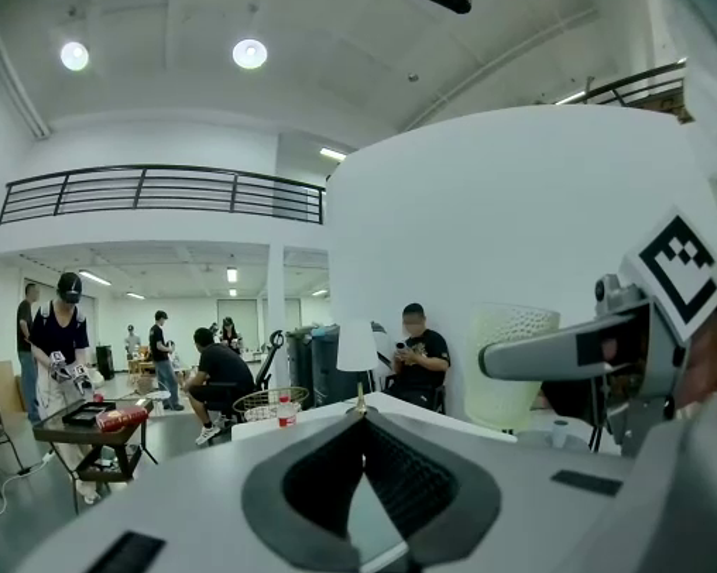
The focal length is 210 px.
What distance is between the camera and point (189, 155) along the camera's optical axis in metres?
2.734

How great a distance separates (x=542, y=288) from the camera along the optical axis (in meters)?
1.056

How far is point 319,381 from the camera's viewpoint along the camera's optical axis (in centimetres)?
174.2

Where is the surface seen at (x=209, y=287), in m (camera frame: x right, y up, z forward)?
(-4.212, 0.051, 5.341)

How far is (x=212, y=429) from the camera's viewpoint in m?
1.508

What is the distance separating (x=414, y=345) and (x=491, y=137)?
1737 mm

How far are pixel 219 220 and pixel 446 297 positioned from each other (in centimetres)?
312.2

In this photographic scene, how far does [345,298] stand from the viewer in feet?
9.666

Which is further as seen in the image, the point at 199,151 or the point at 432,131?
the point at 199,151

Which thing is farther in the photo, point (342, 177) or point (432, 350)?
point (342, 177)

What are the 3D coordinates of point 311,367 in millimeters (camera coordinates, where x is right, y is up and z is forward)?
(-541, -918, 2276)

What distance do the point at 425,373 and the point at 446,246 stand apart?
101.2cm

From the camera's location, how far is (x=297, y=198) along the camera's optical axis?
12.023 ft

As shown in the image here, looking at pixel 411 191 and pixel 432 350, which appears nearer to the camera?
pixel 432 350

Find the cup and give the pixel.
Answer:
[505, 402]

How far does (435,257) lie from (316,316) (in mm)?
6455

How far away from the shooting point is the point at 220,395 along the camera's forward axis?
1.509 metres

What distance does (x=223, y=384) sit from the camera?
1.500 m
